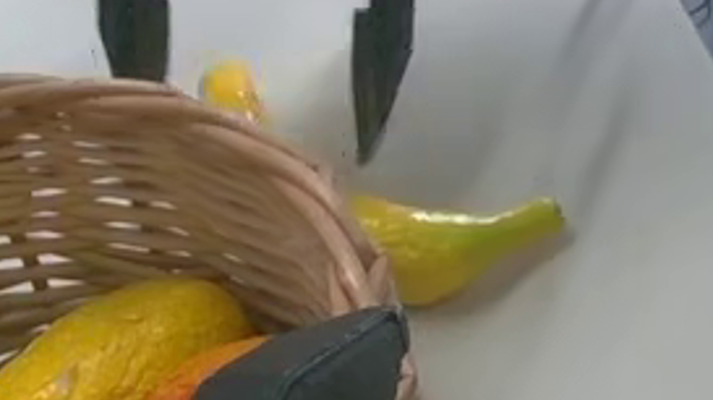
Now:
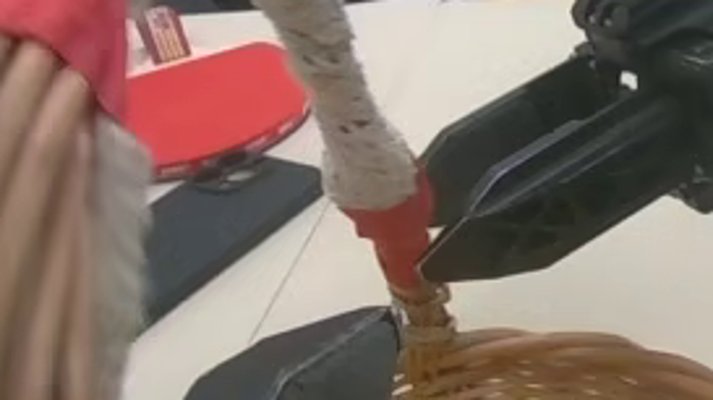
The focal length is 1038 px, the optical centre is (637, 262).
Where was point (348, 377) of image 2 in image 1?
on the gripper
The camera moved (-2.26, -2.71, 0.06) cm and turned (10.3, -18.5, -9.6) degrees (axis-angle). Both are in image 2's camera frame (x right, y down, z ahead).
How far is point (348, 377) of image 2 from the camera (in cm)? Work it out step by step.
Match in image 1: it moves with the camera, so can't triangulate
Estimated depth ~ 8.7 cm
